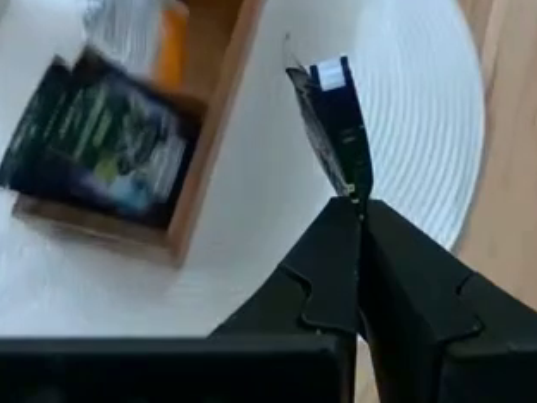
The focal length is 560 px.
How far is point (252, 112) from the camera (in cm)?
34.7
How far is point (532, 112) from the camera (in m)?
0.39
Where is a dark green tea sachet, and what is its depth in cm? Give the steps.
Location: (97, 159)
Endpoints: (79, 207), (125, 75)
Span in the image = √((125 − 79)² + (207 − 75)²) = 140 px
Real span ≈ 6.8 cm
Distance from the camera = focal length × real span ÷ span in the image = 560 × 6.8 ÷ 140 = 27.2 cm
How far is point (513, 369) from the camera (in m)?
0.04
